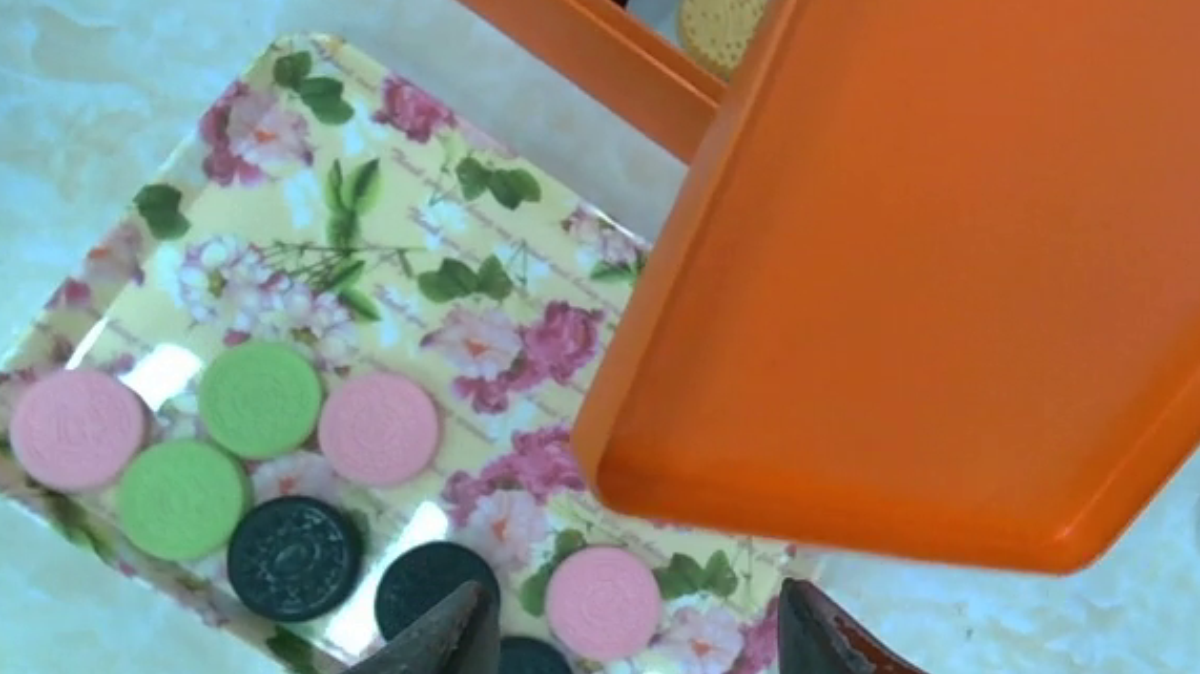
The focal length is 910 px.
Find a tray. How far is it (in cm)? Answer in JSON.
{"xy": [343, 227], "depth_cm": 36.0}
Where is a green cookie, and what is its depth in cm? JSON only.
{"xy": [263, 383], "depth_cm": 33.7}
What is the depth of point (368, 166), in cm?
36.7
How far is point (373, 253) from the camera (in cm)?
36.1
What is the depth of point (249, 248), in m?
0.35
